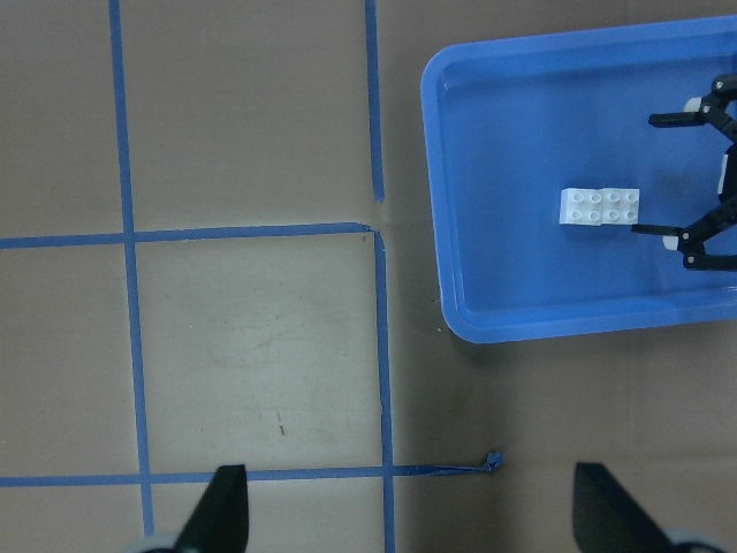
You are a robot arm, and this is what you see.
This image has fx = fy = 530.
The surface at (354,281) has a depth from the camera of 515 mm.
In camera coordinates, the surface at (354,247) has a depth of 513 mm.
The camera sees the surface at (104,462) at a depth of 533 mm.
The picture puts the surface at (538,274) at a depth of 510 mm.
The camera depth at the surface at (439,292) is 514 mm.
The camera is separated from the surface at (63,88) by 510 mm.
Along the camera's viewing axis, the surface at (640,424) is 519 mm out.
